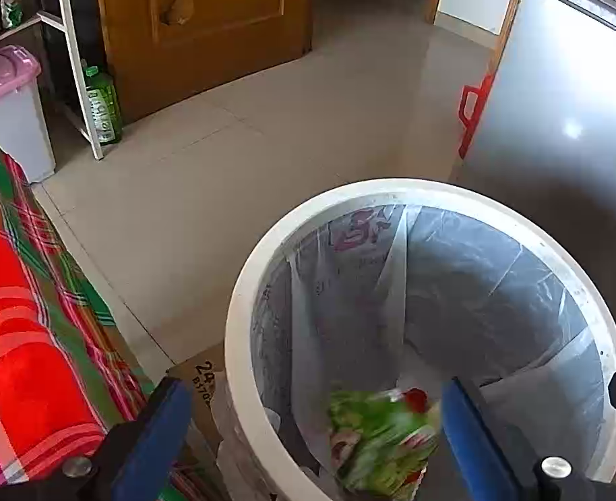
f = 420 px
From where the camera is, is point (445, 189) the more distant one compared to point (320, 495)? Write 1 for yes and 0 for no.
Answer:
1
Tell me which of point (478, 352) and point (212, 42) is more distant from the lens.
Answer:
Point (212, 42) is further away.
Depth estimate for point (499, 297), please. (Unit: cm)
Answer:
Its depth is about 29.8 centimetres.
How much distance separates the camera from point (388, 85), in cm?
Answer:
Point (388, 85) sits about 144.5 centimetres away.
distance camera point (105, 197)
(Unit: cm)
Answer:
Maybe 92.0 centimetres.
Please determine how far apart point (499, 297) and point (478, 352) are. (Unit: cm)
Answer:
The distance is about 6.1 centimetres.
How far is it from point (320, 495) over to point (445, 189), in cm?
Answer:
Best guess: 21.4 centimetres.
